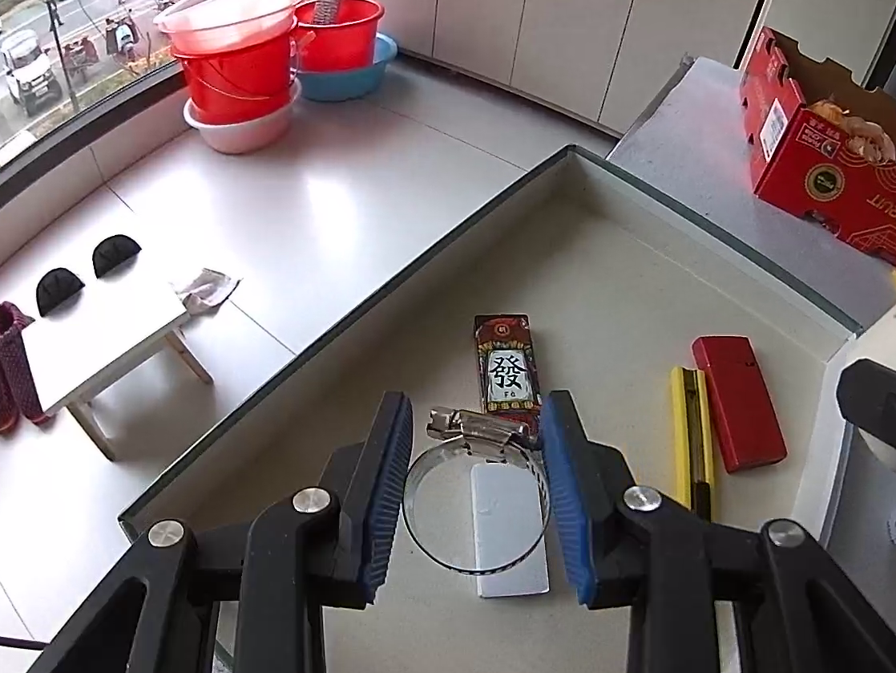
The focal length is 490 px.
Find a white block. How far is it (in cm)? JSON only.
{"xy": [511, 530], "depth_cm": 15.3}
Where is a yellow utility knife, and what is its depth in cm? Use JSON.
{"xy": [693, 442], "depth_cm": 18.7}
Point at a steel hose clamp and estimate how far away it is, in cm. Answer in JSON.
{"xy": [479, 478], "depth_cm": 16.6}
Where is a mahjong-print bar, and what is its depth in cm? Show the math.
Position in the image: (507, 370)
Opposite edges: (481, 383), (539, 377)
Apparent span = sqrt((539 - 481)^2 + (383 - 377)^2) = 58 px
Real span: about 2.4 cm
Depth = focal length * real span / apparent span = 490 * 2.4 / 58 = 20.3 cm
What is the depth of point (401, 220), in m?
1.06
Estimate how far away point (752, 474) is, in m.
0.19
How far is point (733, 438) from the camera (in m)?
0.19
